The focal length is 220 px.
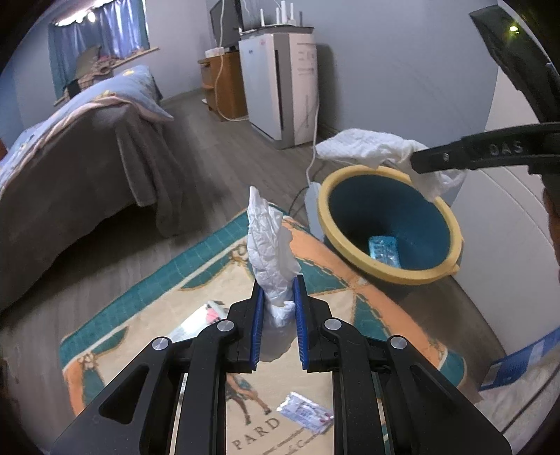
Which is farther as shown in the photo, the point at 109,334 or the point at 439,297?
the point at 439,297

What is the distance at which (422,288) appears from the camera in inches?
18.65

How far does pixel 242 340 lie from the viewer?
0.072 metres

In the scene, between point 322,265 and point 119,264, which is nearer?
point 322,265

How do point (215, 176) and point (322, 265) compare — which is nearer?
point (322, 265)

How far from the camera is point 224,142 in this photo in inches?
42.83

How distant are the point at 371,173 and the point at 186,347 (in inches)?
16.36

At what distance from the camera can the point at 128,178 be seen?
47.2cm

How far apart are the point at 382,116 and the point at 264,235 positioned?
79.7cm

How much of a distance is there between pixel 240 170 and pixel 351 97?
22.60 inches

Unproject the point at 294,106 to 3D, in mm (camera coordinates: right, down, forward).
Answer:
(61, -553, 844)

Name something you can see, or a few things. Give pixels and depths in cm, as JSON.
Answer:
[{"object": "crumpled tissue", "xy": [270, 242], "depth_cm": 12.0}, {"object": "rug", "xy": [147, 290], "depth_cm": 26.6}]

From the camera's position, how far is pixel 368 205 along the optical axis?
0.434m

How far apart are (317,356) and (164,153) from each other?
750 mm

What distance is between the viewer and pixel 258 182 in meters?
0.807

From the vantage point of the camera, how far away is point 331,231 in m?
0.275

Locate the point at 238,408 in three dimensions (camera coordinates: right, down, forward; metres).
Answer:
(-0.046, 0.196, 0.176)

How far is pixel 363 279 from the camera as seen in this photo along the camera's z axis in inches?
10.41
